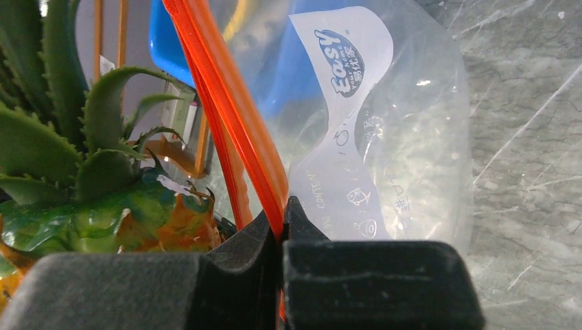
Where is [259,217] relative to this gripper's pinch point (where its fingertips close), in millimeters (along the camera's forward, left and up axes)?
(-35, 9, -2)

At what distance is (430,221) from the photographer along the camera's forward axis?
0.306m

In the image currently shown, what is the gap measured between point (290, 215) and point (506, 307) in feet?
0.880

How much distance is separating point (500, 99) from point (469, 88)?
28 millimetres

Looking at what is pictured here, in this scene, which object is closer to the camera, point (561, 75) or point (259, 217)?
point (259, 217)

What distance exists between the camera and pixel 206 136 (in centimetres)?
57.1

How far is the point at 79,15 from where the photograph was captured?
0.545 meters

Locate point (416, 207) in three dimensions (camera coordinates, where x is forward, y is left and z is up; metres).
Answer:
(0.314, -0.128, -0.046)

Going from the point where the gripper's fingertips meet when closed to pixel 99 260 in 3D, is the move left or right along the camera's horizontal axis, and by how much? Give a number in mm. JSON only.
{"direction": "left", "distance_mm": 18}

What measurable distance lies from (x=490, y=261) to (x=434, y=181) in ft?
0.286

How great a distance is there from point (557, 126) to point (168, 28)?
18.87 inches

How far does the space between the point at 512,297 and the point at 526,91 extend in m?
0.179

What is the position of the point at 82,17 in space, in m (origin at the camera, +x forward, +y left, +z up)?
(0.544, 0.395, 0.270)

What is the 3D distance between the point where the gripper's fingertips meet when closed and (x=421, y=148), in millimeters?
209

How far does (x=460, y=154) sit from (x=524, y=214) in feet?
0.235

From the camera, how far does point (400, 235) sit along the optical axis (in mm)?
331

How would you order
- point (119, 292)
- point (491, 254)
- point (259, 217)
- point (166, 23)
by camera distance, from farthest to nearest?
point (166, 23), point (491, 254), point (259, 217), point (119, 292)

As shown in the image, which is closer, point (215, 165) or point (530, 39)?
point (530, 39)

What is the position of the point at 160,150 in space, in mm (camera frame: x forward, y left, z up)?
(636, 292, 27)

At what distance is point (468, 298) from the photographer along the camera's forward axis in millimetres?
32

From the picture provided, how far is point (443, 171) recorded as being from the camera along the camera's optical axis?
293 mm

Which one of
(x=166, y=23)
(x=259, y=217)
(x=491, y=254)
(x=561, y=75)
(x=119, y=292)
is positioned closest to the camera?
(x=119, y=292)

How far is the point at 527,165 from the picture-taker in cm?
24.6

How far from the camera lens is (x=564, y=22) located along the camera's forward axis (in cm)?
22.3

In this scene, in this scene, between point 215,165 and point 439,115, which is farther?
point 215,165

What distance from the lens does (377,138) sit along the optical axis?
337mm

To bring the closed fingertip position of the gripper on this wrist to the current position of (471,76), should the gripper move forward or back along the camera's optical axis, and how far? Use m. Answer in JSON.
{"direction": "forward", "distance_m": 0.119}
